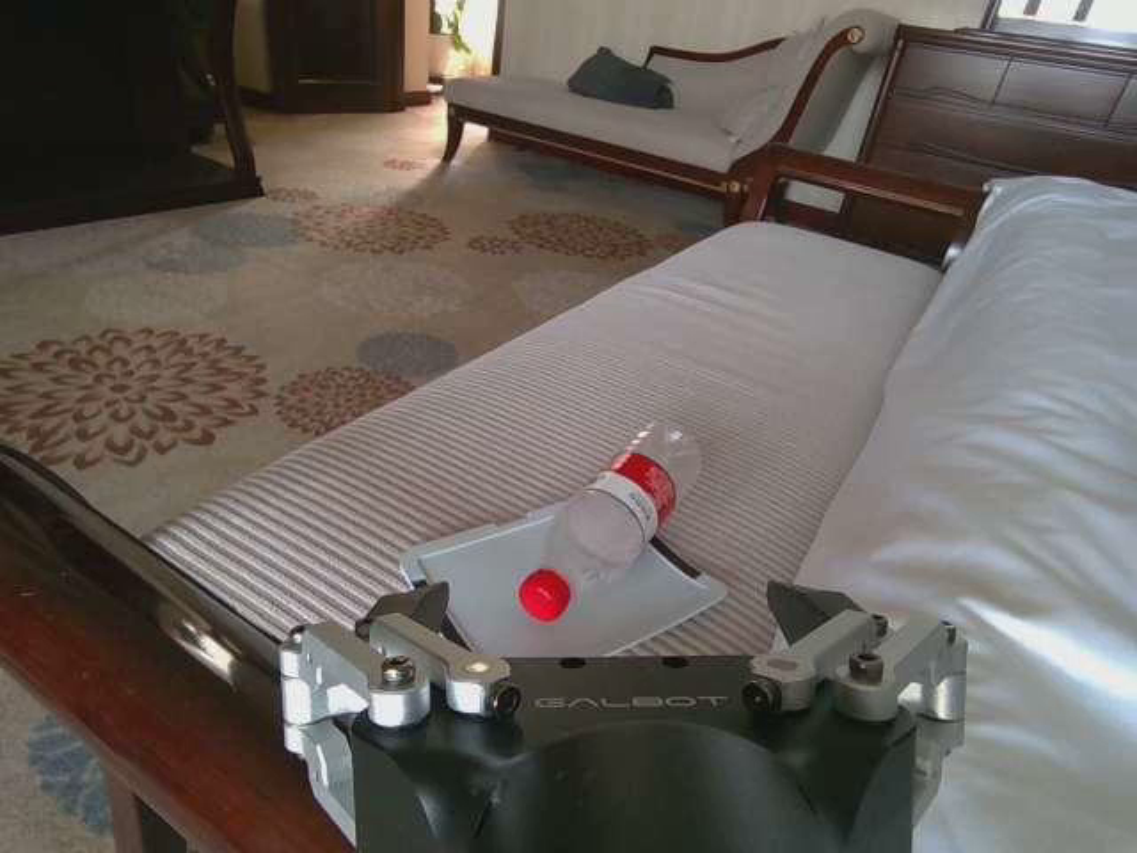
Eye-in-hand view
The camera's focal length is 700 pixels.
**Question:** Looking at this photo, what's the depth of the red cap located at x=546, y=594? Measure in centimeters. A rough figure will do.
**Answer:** The red cap located at x=546, y=594 has a depth from the camera of 45 centimeters.

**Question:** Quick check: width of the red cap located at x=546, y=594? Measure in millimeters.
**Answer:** To fit around the red cap located at x=546, y=594, the fingers should spread 32 millimeters.

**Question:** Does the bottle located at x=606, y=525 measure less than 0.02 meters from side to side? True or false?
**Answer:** false

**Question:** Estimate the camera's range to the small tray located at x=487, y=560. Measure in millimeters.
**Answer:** From the lens, the small tray located at x=487, y=560 is about 517 millimeters away.

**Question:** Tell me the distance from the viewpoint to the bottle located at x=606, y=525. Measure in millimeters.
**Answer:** Along the camera's viewing axis, the bottle located at x=606, y=525 is 491 millimeters out.

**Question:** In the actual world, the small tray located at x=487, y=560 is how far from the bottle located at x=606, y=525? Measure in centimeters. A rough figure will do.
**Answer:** The segment joining the small tray located at x=487, y=560 and the bottle located at x=606, y=525 has a length of 9 centimeters.

